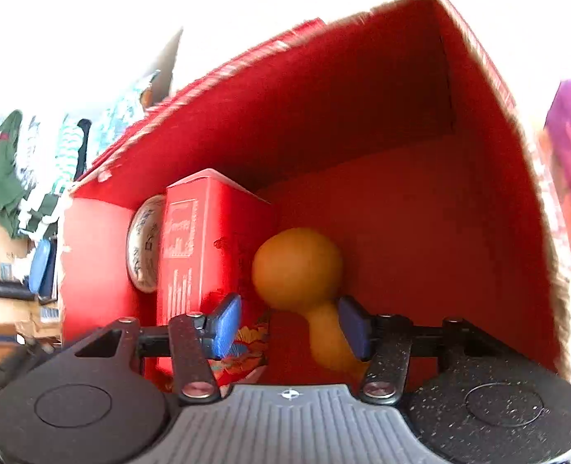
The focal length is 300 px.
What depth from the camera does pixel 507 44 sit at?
168 millimetres

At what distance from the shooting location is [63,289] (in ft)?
0.715

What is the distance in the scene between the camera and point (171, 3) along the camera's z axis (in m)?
0.399

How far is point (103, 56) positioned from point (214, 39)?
32.3 cm

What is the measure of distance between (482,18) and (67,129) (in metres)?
0.758

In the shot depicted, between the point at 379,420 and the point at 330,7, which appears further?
the point at 330,7

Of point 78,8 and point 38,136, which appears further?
point 38,136

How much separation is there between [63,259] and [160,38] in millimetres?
471

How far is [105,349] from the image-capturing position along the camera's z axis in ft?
0.233

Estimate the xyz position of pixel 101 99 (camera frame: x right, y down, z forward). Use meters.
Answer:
(-0.453, -0.321, 0.606)

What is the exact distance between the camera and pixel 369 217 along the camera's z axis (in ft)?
0.660

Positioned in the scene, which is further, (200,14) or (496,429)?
(200,14)

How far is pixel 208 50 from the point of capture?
35.8 centimetres

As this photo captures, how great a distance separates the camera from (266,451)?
0.039 metres

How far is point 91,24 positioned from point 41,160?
290 millimetres

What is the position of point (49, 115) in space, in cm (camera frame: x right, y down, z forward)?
(-51.8, -24.9, 49.1)

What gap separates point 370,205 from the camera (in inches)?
7.95

